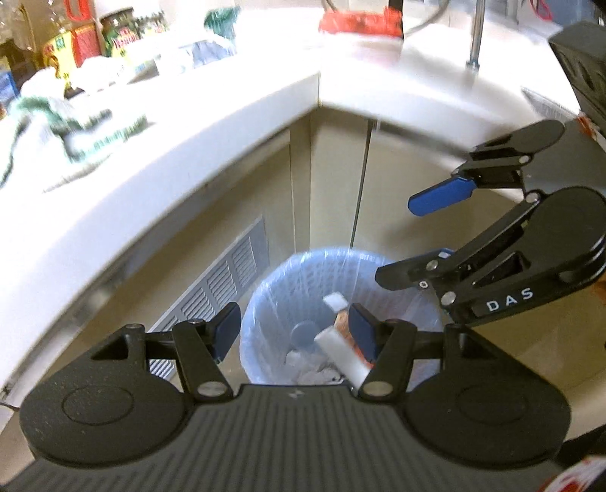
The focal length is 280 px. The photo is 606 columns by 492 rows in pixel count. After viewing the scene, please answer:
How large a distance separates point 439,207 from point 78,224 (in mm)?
221

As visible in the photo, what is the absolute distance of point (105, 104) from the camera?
0.228m

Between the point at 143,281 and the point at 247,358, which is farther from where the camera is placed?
the point at 247,358

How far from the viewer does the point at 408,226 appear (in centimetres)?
32.6

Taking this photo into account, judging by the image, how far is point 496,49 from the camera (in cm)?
44.5

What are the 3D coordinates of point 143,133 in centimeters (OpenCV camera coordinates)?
(-9.6, -6.7, 15.2)

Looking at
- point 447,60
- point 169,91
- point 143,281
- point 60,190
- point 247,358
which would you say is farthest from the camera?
point 447,60

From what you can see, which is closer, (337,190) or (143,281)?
(143,281)

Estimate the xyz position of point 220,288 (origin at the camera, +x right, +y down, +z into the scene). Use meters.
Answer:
(-0.076, 0.051, 0.282)

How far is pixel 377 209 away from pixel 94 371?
0.330 metres

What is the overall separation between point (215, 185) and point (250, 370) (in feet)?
0.656

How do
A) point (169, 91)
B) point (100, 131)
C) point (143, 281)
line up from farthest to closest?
point (169, 91) > point (143, 281) > point (100, 131)

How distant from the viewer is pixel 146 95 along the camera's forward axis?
22.0 centimetres

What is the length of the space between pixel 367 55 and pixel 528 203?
28.2cm

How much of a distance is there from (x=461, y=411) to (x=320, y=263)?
351 millimetres

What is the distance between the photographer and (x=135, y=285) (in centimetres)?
18.1

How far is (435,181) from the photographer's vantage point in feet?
0.866

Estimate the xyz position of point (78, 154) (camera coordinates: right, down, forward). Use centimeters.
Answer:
(-12.7, -5.0, 12.5)

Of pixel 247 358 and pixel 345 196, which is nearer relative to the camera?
pixel 247 358

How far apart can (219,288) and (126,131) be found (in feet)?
0.598

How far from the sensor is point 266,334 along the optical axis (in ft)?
1.132

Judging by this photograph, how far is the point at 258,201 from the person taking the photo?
0.924 feet

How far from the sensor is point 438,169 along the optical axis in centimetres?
25.3
